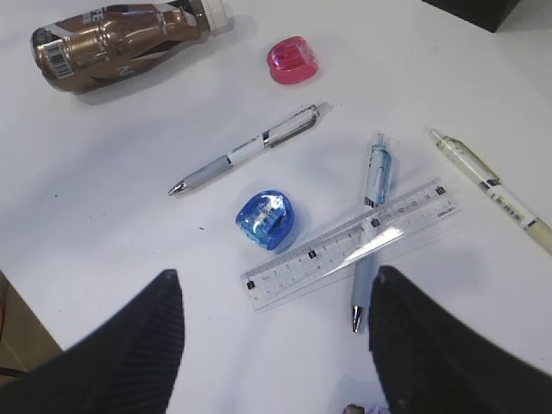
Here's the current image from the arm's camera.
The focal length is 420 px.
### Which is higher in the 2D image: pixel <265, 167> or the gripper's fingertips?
pixel <265, 167>

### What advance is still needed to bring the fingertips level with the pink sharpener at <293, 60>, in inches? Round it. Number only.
11

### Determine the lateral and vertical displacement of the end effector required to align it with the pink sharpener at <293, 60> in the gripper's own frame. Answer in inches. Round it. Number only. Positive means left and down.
(-1, -1)

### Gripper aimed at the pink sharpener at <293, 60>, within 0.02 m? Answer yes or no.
no

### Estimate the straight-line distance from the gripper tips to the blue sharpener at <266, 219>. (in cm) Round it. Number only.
19

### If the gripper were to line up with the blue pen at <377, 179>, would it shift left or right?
right

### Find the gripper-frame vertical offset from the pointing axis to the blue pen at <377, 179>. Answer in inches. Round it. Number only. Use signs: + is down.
2

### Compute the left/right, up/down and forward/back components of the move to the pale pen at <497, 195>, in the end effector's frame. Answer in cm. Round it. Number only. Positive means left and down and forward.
(-16, 5, 17)

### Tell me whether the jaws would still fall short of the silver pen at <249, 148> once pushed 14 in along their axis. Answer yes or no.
no

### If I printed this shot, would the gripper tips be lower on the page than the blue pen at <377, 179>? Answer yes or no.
yes

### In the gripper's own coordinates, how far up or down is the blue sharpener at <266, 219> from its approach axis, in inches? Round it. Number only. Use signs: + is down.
3

